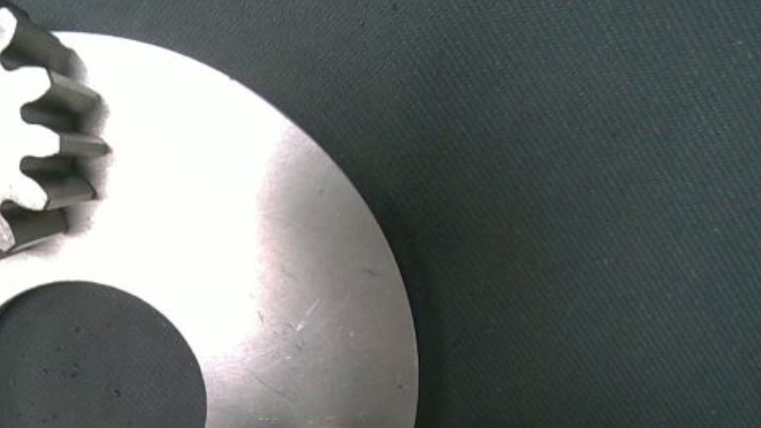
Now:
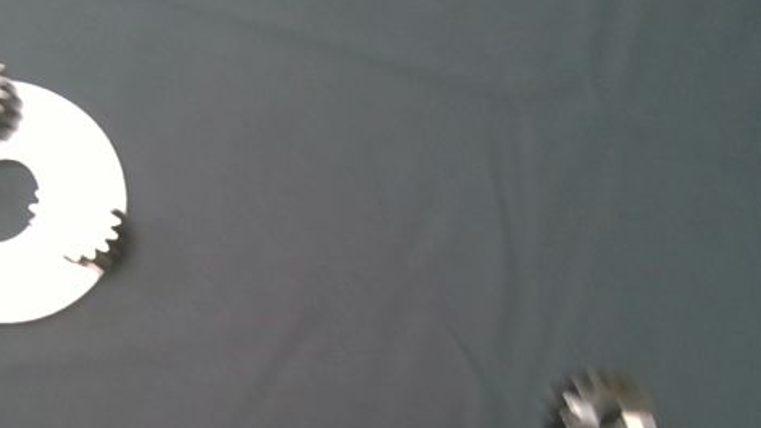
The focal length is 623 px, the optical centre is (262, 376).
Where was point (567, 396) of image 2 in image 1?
out of view
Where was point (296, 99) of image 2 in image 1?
out of view
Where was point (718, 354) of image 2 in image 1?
out of view
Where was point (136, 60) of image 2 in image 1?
out of view
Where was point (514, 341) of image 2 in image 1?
out of view
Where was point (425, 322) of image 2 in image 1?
out of view
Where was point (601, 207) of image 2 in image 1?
out of view
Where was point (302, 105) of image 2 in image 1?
out of view
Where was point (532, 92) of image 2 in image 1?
out of view
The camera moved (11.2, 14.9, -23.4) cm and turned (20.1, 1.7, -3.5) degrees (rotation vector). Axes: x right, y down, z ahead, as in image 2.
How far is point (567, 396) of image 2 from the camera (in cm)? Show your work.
Match in image 1: out of view, so can't triangulate
Estimated depth ~ 35.6 cm
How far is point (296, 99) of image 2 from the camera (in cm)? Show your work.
Match in image 1: out of view, so can't triangulate
Estimated depth ~ 36.6 cm
